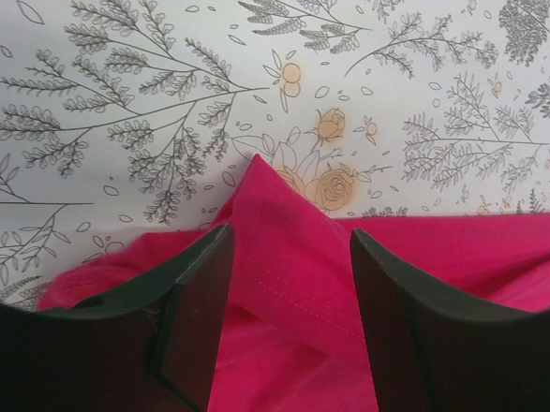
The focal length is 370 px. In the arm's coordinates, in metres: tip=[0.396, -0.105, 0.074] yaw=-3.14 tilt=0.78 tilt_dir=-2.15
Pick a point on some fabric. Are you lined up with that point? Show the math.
Fabric: at (292, 351)
Spot straight below the gripper: (258, 213)
Gap right in the picture ≈ 0.033 m
Gap up in the picture ≈ -0.108 m
Picture right, in the arm's axes = (cos(yaw), sin(yaw)) = (cos(-3.14), sin(-3.14)) = (-1.000, -0.002)
Picture up, in the arm's axes = (-sin(yaw), cos(yaw)) = (0.002, -1.000)
Move = gap right × picture right + gap up × picture up = 0.033 × (-1.000, -0.002) + (-0.108) × (0.002, -1.000) = (-0.033, 0.108) m
Target = tip + move = (0.396, -0.105) + (-0.033, 0.108) = (0.363, 0.003) m
Distance to move = √((-0.033)² + 0.108²) = 0.113 m
Lined up (within 0.02 m)? 0.113 ≥ 0.02, so no
